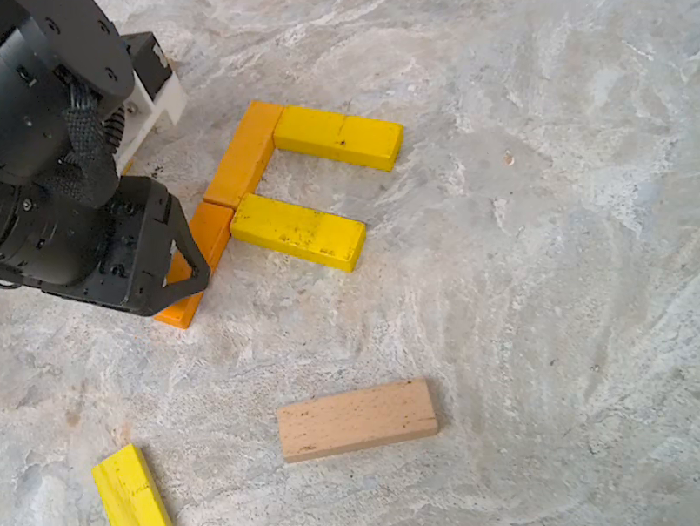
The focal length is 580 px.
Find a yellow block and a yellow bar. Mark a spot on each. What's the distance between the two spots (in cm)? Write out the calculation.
Yellow block: at (136, 511), depth ≈ 34.0 cm
Yellow bar: at (362, 141), depth ≈ 41.4 cm
Difference in the image plane ≈ 26.2 cm
Depth difference = 41.4 - 34.0 = 7.4 cm
Total distance = √(difference in the image plane² + depth difference²) = √(26.2² + 7.4²) = 27.2 cm
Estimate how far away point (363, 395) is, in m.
0.345
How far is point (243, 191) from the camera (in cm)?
41.6
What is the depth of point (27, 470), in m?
0.379
